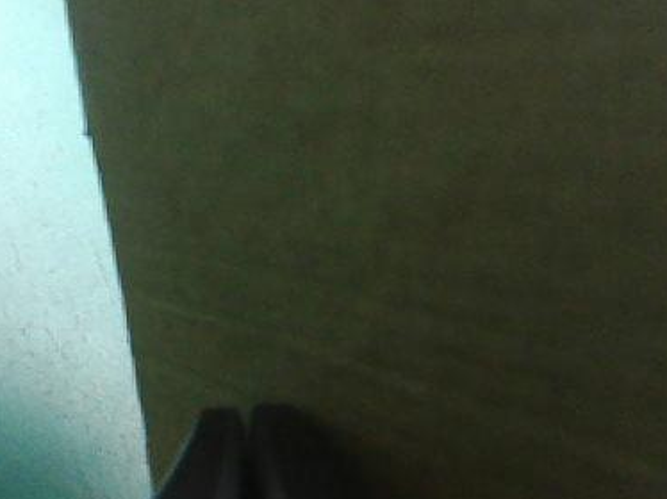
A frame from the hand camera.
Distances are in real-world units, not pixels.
The spot at pixel (534, 433) and the spot at pixel (537, 480) are 5 millimetres apart.
The spot at pixel (279, 442) sits 103 millimetres from the camera.
In camera coordinates, the spot at pixel (582, 341) has a depth of 82 millimetres.
Depth-wise, of the spot at pixel (614, 421) and the spot at pixel (386, 414), the nearer is the spot at pixel (614, 421).
Relative to the camera, the spot at pixel (534, 433) sits at a depth of 89 millimetres.
The camera's distance to the spot at pixel (537, 480) comes out to 90 millimetres.
The spot at pixel (634, 327) lies at roughly 78 millimetres from the camera.
